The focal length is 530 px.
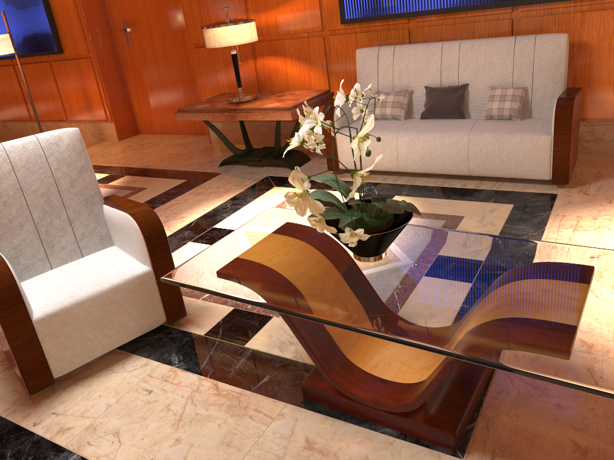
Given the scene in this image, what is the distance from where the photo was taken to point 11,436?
202cm

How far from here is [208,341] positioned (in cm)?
243

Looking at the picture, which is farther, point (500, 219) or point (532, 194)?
point (532, 194)

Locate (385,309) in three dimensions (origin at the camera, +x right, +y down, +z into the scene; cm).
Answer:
(24, 31, 161)

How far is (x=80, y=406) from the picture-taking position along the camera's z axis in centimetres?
213

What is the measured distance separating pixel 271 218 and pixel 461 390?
1067 mm

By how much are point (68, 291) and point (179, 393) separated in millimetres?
650

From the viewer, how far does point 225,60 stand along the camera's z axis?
17.6 ft

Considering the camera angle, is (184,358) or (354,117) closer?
(354,117)

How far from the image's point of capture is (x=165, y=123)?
21.9ft

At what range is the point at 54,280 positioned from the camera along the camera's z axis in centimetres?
234

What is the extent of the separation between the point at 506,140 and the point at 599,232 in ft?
3.02

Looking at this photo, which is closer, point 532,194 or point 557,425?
point 557,425

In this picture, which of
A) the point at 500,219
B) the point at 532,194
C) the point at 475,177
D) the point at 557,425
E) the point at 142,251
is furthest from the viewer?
the point at 475,177

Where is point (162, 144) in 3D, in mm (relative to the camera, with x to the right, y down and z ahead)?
(-1705, -766, 6283)

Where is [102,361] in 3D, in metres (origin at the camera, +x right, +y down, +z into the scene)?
(-0.92, 0.69, 2.40)

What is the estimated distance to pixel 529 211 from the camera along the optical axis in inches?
129

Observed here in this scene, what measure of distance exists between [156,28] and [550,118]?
14.6 ft

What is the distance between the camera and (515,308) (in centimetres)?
153

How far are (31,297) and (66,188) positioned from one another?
53 cm

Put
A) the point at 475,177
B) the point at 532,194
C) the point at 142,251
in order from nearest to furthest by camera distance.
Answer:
the point at 142,251
the point at 532,194
the point at 475,177

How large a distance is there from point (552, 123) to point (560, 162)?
10.1 inches

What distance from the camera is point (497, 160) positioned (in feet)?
11.9
